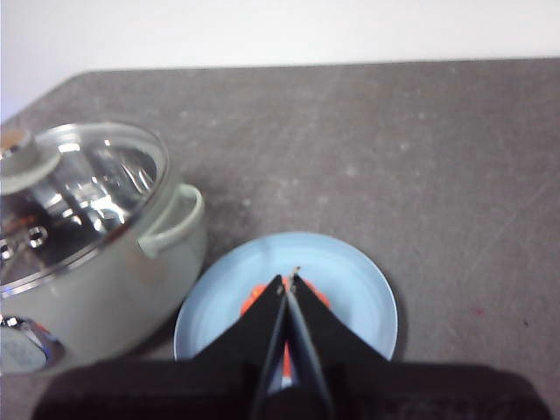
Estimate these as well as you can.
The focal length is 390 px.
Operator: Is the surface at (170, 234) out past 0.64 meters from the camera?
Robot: no
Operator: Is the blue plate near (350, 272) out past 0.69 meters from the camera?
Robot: no
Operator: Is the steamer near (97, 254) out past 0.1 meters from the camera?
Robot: yes
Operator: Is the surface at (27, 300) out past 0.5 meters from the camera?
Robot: no
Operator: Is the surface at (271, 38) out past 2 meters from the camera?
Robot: no
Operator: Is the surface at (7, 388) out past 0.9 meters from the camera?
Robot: no
